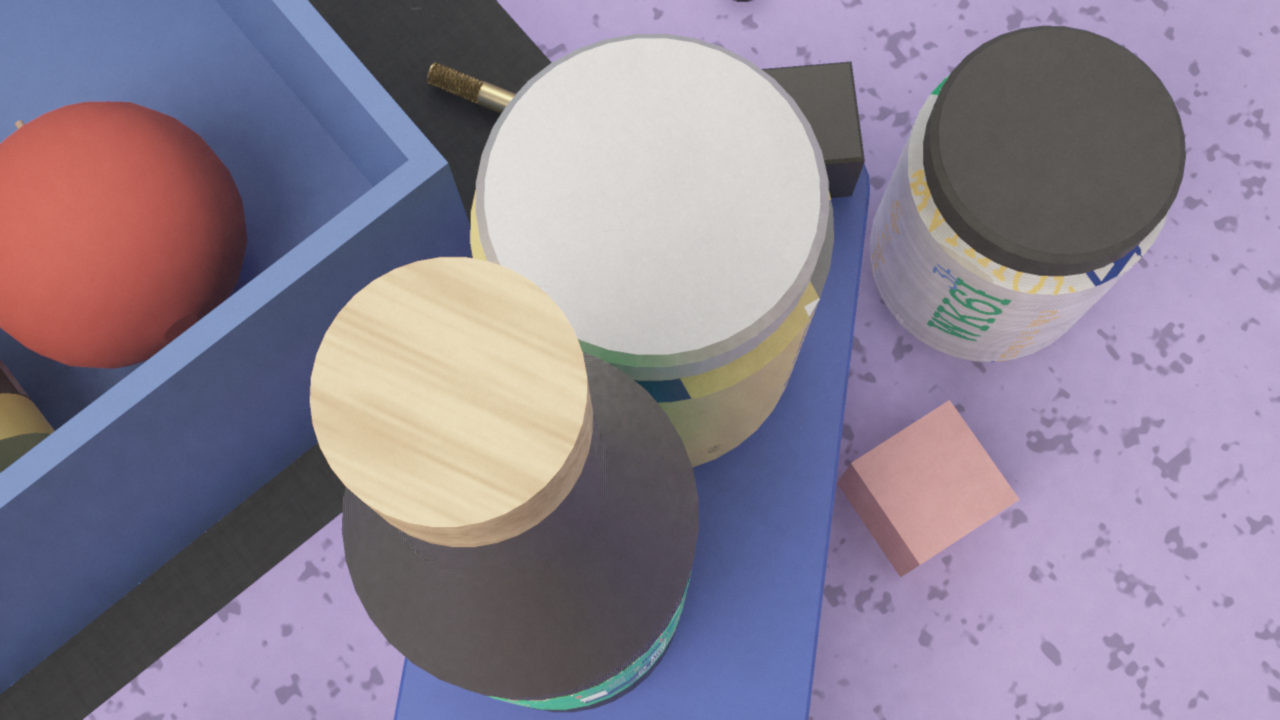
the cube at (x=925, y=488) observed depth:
43.8 cm.
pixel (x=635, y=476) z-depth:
22.6 cm.
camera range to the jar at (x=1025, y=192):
39.1 cm.
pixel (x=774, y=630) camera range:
38.5 cm.
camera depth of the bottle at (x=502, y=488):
16.1 cm.
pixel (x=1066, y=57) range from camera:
40.0 cm.
